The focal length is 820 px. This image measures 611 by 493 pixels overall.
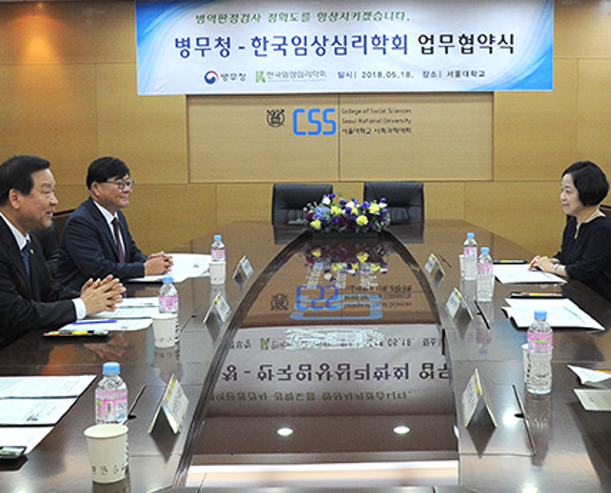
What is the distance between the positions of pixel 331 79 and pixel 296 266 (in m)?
3.80

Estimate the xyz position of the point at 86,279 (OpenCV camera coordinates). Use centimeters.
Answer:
(-109, 16, 411)

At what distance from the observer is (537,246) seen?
794 cm

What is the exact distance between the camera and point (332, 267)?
4.35m

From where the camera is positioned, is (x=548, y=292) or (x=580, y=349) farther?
(x=548, y=292)

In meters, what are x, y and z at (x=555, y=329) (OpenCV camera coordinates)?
(0.85, 0.28, 2.77)

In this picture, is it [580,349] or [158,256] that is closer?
[580,349]

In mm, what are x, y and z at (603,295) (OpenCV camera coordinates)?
(1421, 230, 3883)

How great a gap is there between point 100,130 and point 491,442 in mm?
6774

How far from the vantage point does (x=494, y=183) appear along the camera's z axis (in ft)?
25.7

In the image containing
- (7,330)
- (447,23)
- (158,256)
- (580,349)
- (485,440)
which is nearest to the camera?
(485,440)

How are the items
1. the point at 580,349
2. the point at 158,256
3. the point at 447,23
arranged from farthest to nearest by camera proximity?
the point at 447,23 > the point at 158,256 > the point at 580,349

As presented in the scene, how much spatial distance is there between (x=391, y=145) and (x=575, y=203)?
3.99 metres

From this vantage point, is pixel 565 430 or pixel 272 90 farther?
pixel 272 90

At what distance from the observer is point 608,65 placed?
7.62 m

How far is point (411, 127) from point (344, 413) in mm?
5916

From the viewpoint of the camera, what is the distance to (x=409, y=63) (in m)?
7.72

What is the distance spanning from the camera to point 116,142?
792cm

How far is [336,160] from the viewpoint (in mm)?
7903

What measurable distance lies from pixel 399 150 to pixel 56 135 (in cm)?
334

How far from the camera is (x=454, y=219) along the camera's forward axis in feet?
23.6

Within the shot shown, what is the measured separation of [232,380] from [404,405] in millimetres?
526

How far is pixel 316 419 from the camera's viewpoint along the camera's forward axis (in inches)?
86.0
